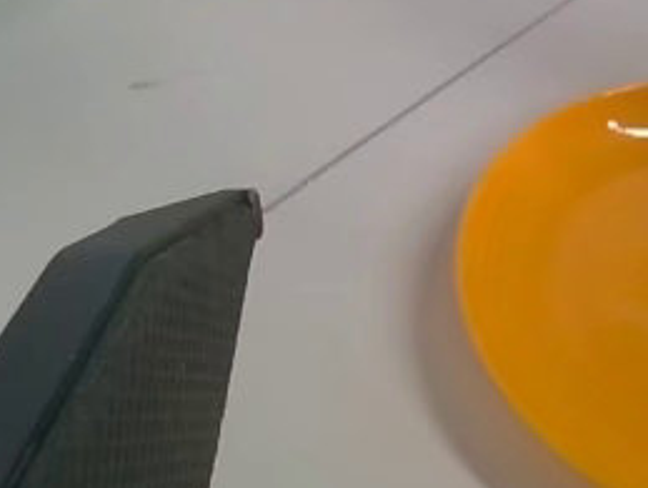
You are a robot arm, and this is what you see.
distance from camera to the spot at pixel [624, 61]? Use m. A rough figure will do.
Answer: 0.41 m
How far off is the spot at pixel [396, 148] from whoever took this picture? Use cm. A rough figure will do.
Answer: 37 cm
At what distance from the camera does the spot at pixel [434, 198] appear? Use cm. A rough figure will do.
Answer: 35 cm
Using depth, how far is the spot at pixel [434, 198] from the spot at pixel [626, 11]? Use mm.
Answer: 160 mm
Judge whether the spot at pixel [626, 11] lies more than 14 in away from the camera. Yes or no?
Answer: yes
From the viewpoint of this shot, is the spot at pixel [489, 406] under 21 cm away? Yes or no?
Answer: no
